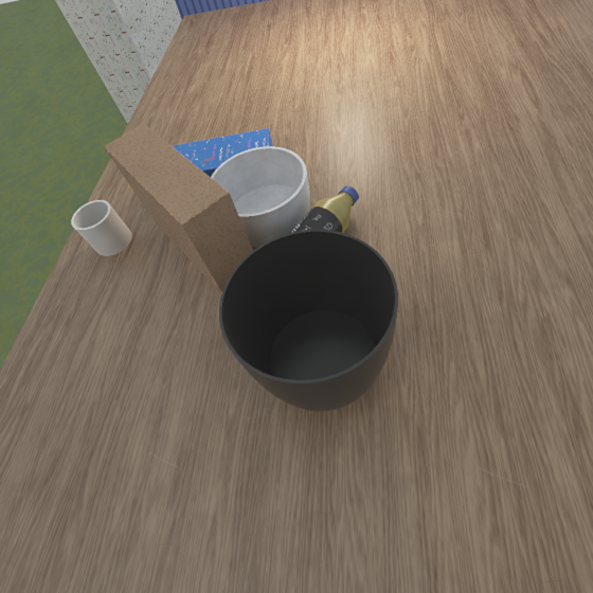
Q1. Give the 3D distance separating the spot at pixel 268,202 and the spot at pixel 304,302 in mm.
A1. 230 millimeters

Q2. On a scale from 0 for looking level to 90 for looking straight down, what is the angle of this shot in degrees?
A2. 56 degrees

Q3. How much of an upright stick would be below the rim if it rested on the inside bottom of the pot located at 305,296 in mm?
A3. 138 millimeters

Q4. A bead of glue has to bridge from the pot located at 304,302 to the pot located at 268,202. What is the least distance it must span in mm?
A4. 117 millimeters

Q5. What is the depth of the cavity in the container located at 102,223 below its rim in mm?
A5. 63 millimeters

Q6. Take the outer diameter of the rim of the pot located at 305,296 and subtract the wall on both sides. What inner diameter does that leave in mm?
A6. 167 millimeters

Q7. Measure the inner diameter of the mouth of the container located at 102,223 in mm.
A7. 59 millimeters

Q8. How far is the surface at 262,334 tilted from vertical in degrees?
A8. 12 degrees

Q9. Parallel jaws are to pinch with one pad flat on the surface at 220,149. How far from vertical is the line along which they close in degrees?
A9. 0 degrees

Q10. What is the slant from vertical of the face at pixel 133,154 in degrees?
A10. 90 degrees

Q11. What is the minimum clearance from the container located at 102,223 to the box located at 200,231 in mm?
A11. 45 millimeters

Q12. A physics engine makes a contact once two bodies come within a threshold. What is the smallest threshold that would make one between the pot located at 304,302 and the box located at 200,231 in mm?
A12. 82 millimeters

